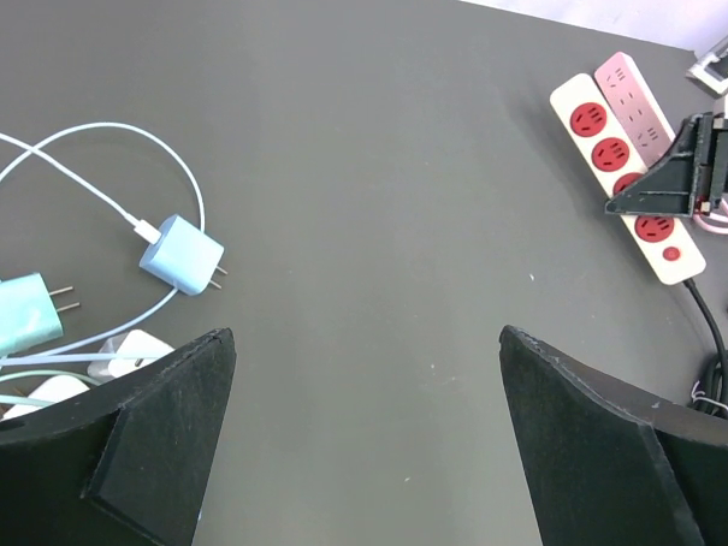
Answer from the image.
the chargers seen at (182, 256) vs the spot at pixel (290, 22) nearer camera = The chargers seen at (182, 256).
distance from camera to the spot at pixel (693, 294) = 52.3 cm.
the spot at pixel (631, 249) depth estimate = 54.6 cm.
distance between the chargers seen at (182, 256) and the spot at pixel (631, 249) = 49.1 cm.
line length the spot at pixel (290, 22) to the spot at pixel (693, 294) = 53.5 cm.
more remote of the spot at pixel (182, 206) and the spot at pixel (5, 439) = The spot at pixel (182, 206).
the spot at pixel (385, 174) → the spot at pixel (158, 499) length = 39.7 cm.
